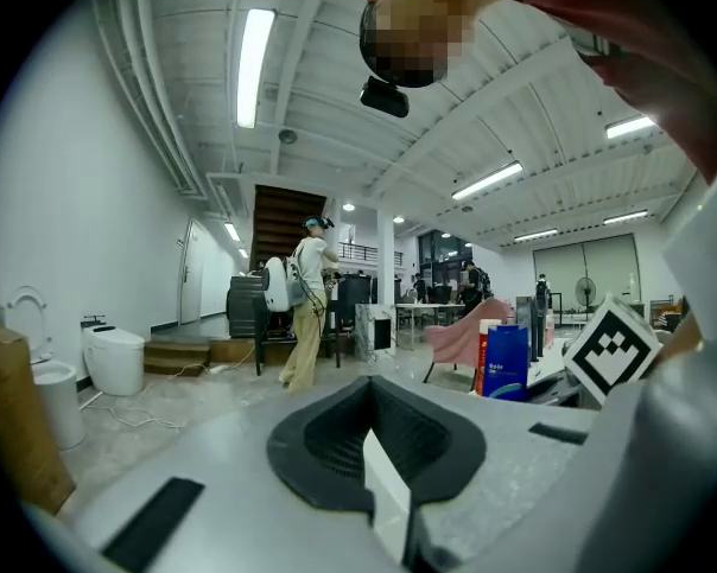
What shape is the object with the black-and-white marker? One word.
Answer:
Cube
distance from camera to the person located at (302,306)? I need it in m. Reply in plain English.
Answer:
Its depth is about 1.51 meters.
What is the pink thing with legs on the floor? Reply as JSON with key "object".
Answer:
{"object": "chair"}
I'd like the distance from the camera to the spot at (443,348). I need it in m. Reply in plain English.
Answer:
1.55 meters.
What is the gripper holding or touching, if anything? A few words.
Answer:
A thin white flat piece, apparently
